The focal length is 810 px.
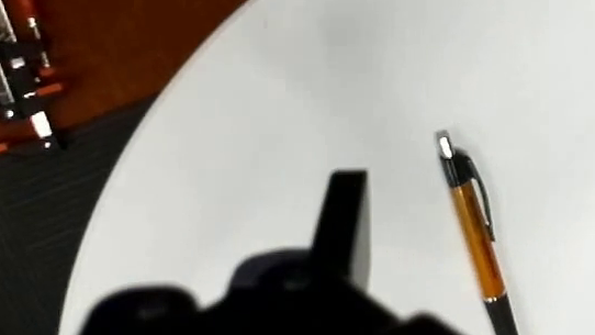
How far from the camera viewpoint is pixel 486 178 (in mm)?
383

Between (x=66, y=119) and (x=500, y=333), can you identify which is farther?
(x=66, y=119)

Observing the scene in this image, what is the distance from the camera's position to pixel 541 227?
0.388 m

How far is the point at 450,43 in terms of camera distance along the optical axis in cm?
36.2

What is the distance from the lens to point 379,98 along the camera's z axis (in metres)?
0.372

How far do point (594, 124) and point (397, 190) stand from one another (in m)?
0.100

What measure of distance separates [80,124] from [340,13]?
0.812 m

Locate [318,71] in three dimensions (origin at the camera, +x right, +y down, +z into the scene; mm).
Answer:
(10, -43, 365)

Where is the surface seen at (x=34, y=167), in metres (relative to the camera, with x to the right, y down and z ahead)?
(-0.338, -0.003, 1.131)

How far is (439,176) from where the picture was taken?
383 mm

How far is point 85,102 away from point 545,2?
32.80 inches

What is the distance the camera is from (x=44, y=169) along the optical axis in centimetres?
113.1

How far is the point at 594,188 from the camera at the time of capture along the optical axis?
0.380 meters

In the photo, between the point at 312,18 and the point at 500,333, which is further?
the point at 500,333

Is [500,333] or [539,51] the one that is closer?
[539,51]

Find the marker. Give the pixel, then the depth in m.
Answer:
[475,239], 0.390 m

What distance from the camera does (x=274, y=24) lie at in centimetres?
35.3

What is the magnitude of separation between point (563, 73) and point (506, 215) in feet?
0.249
